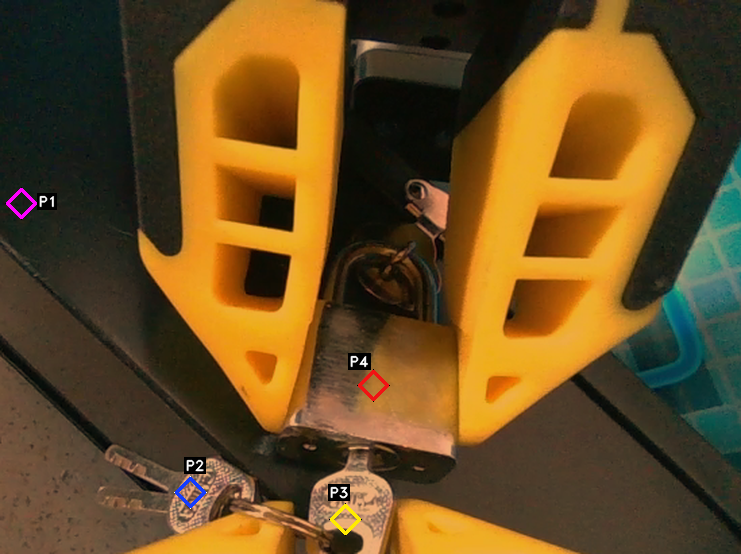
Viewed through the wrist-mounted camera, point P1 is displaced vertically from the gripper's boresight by 4.9cm up.
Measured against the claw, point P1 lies left.
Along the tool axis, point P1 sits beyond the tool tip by 3.4cm.
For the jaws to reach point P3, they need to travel 0.1cm right, 0.9cm up and 0.7cm back.
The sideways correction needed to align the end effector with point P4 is 0.5cm right.
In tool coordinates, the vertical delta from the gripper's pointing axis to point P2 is 0.6cm up.
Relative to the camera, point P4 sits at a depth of 8.5cm.
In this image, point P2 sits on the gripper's left.
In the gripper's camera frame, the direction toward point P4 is up.
